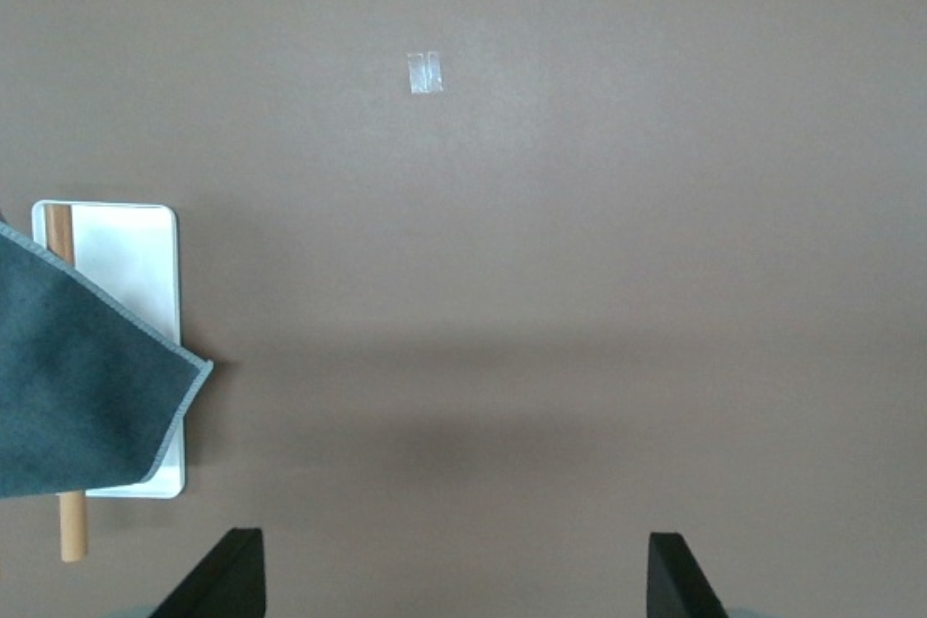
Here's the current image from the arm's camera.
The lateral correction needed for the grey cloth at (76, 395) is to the left.
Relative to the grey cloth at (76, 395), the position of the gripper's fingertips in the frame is lower.
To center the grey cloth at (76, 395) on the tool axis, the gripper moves 0.261 meters left and 0.022 meters down.
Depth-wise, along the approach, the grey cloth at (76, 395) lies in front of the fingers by 0.247 meters.
